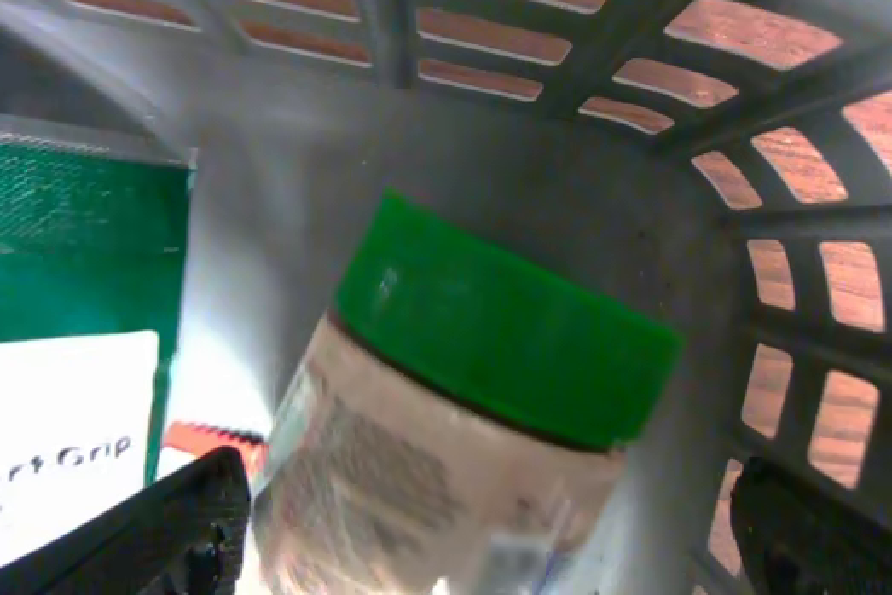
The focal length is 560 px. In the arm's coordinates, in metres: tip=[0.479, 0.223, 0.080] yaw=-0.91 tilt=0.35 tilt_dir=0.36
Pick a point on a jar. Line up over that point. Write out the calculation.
Jar: at (440, 476)
Spot straight below the gripper: (488, 485)
Error right in the image ~ -0.009 m
Error up in the image ~ 0.005 m
Image right, in the arm's axes = (cos(yaw), sin(yaw)) = (cos(-0.91), sin(-0.91)) = (0.614, -0.790)
Image up, in the arm's axes = (-sin(yaw), cos(yaw)) = (0.790, 0.614)
Move = error right * image right + error up * image up = -0.009 * (0.614, -0.790) + 0.005 * (0.790, 0.614) = (-0.002, 0.010) m
Target = tip + move = (0.479, 0.223) + (-0.002, 0.010) = (0.477, 0.233) m
Length of the move = sqrt((-0.002)**2 + 0.010**2) = 0.010 m
Lined up already (within 0.02 m)? 0.010 < 0.02, so yes
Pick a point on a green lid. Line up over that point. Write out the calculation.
Green lid: at (502, 323)
Spot straight below the gripper: (488, 485)
Error right in the image ~ 0.002 m
Error up in the image ~ 0.029 m
Image right, in the arm's axes = (cos(yaw), sin(yaw)) = (cos(-0.91), sin(-0.91)) = (0.614, -0.790)
Image up, in the arm's axes = (-sin(yaw), cos(yaw)) = (0.790, 0.614)
Move = error right * image right + error up * image up = 0.002 * (0.614, -0.790) + 0.029 * (0.790, 0.614) = (0.024, 0.016) m
Target = tip + move = (0.479, 0.223) + (0.024, 0.016) = (0.503, 0.239) m
Length of the move = sqrt(0.024**2 + 0.016**2) = 0.029 m
Lined up already (within 0.02 m)? 0.029 >= 0.02, so no
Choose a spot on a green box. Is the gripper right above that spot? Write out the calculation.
Green box: at (57, 253)
Spot straight below the gripper: (488, 485)
Error right in the image ~ -0.089 m
Error up in the image ~ 0.037 m
Image right, in the arm's axes = (cos(yaw), sin(yaw)) = (cos(-0.91), sin(-0.91)) = (0.614, -0.790)
Image up, in the arm's axes = (-sin(yaw), cos(yaw)) = (0.790, 0.614)
Move = error right * image right + error up * image up = -0.089 * (0.614, -0.790) + 0.037 * (0.790, 0.614) = (-0.025, 0.093) m
Target = tip + move = (0.479, 0.223) + (-0.025, 0.093) = (0.454, 0.316) m
Length of the move = sqrt((-0.025)**2 + 0.093**2) = 0.096 m
Lined up (within 0.02 m)? 0.096 >= 0.02, so no
